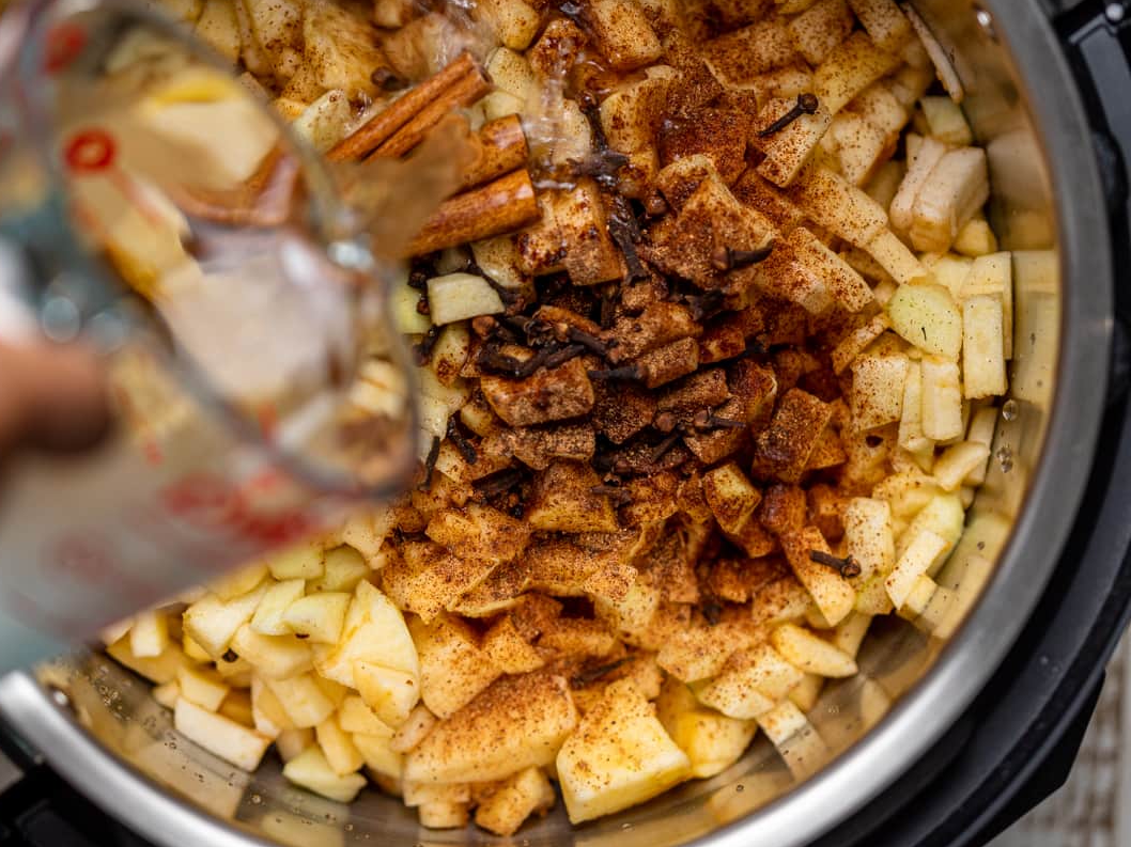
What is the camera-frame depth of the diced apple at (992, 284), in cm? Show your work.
Opposite edges: (1008, 252), (1008, 360)
Real size across the line of sight ~ 2.4 cm
Size in the image = 360 - 252 = 108 px
Focal length ~ 2750 px
Distance from the camera = focal length * real size / size in the image = 2750 * 2.4 / 108 = 61.1 cm
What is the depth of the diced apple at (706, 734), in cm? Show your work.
Opposite edges: (656, 699), (748, 747)
Real size across the line of sight ~ 2.3 cm
Size in the image = sqrt((748 - 656)**2 + (747 - 699)**2) = 104 px
Distance from the camera = focal length * real size / size in the image = 2750 * 2.3 / 104 = 60.8 cm
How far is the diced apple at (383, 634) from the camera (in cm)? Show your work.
Opposite edges: (367, 580), (367, 665)
Real size across the line of sight ~ 1.9 cm
Size in the image = 665 - 580 = 85 px
Distance from the camera = focal length * real size / size in the image = 2750 * 1.9 / 85 = 61.5 cm
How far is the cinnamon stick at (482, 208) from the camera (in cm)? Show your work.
Opposite edges: (410, 245), (536, 195)
Real size across the line of sight ~ 3.0 cm
Size in the image = sqrt((536 - 410)**2 + (245 - 195)**2) = 136 px
Distance from the camera = focal length * real size / size in the image = 2750 * 3.0 / 136 = 60.7 cm
